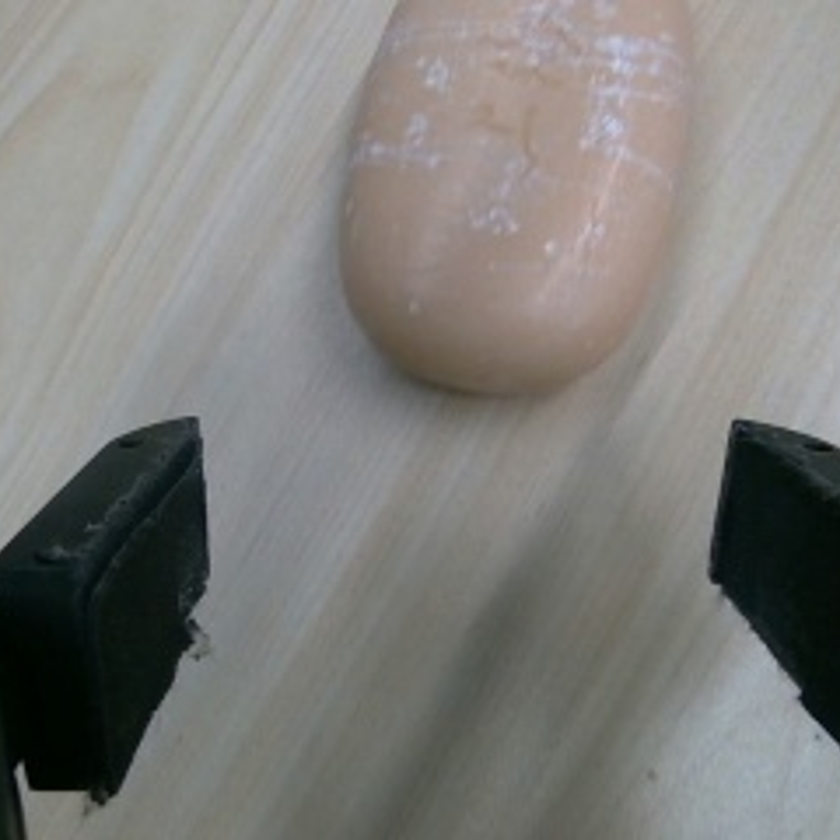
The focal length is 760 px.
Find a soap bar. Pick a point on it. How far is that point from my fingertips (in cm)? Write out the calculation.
Where the fingertips would meet: at (464, 463), depth ≈ 11.2 cm
Soap bar: at (509, 187), depth ≈ 12.1 cm
Forward = object depth − fingertip depth = 12.1 − 11.2 = 0.9 cm
Right of the fingertips ≈ 0.8 cm
Down from the fingertips ≈ -4.4 cm
Distance = √(forward² + right² + down²) = √(0.9² + 0.8² + (-4.4)²) = 4.6 cm
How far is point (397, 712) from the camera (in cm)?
13.4
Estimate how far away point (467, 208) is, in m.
0.122
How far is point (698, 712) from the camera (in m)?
0.127
